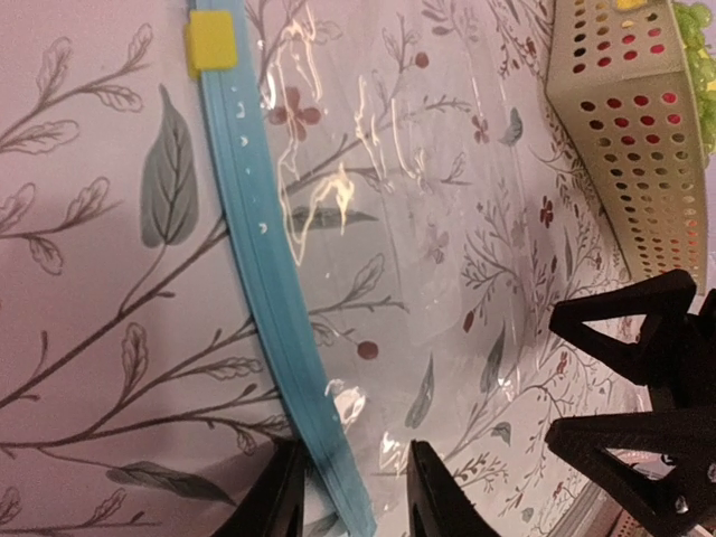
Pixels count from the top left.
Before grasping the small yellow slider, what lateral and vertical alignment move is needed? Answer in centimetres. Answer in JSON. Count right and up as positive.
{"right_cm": -3.4, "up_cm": 10.1}

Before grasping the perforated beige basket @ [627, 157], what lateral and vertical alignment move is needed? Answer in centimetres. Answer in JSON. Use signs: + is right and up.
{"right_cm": 16.2, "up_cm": 6.6}

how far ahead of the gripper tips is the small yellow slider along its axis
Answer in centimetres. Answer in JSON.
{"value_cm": 2.6}

